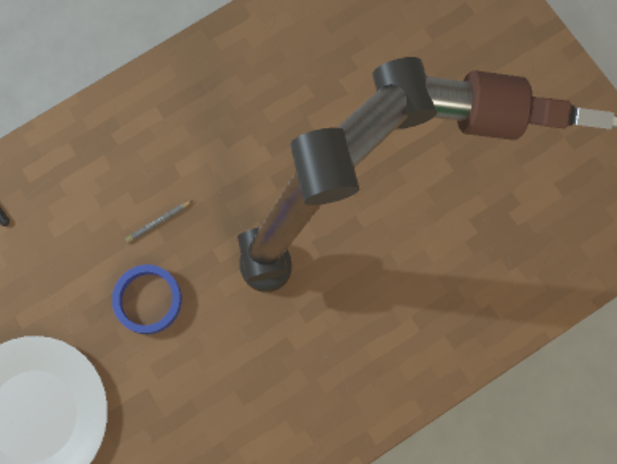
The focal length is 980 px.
distance from camera to the plate located at column 29, row 417 (meters): 1.38
camera depth of the spot at column 49, row 349 (meters): 1.39
farther from camera (the spot at column 242, row 81 vs the spot at column 264, row 239): spot at column 242, row 81
range to the spot at column 170, row 276 (meters): 1.40
the spot at column 116, row 309 depth (from camera) (meters): 1.39
